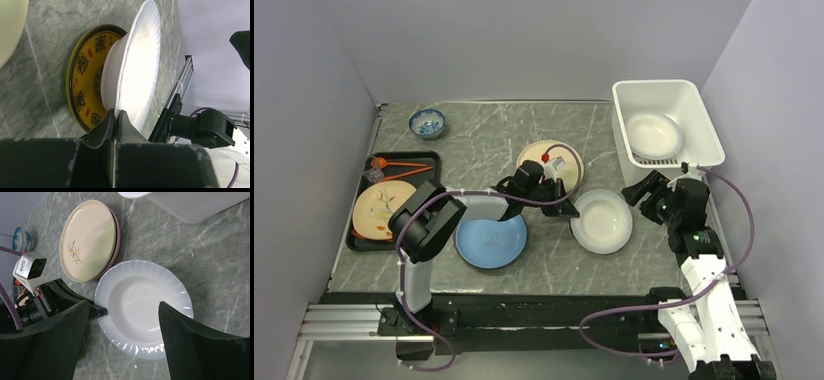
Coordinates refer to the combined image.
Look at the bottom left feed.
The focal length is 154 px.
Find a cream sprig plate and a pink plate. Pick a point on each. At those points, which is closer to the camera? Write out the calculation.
Cream sprig plate: pixel (88, 239), depth: about 39.1 cm
Pink plate: pixel (118, 238), depth: about 34.6 cm
Depths: 34.6 < 39.1
Closer: pink plate
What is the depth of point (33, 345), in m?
0.064
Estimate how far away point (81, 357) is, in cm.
45.7
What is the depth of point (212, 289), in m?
0.253
